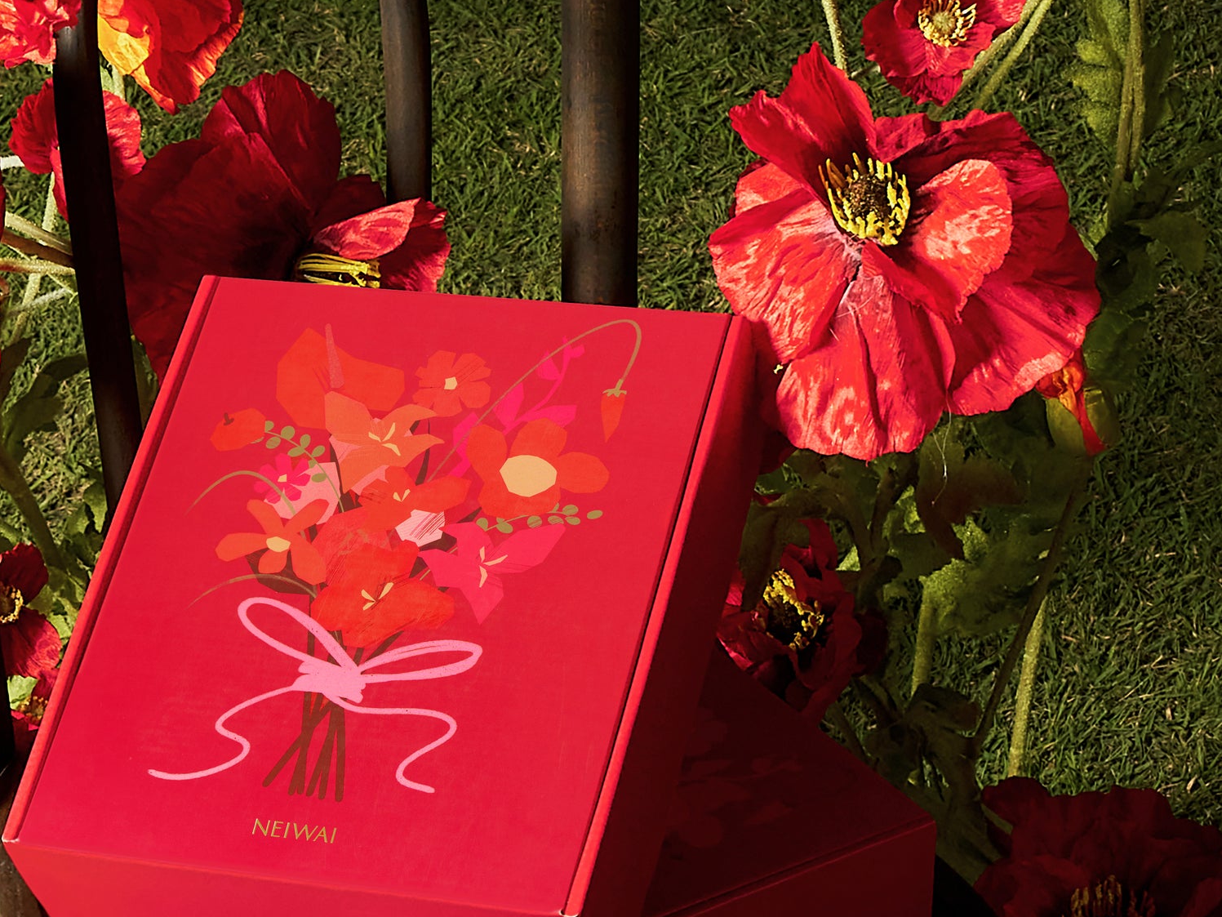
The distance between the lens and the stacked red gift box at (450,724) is 117 cm.
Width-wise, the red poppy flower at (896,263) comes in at 16 cm.
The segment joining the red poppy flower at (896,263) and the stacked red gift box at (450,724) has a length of 26 cm.
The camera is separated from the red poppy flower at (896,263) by 128 cm.
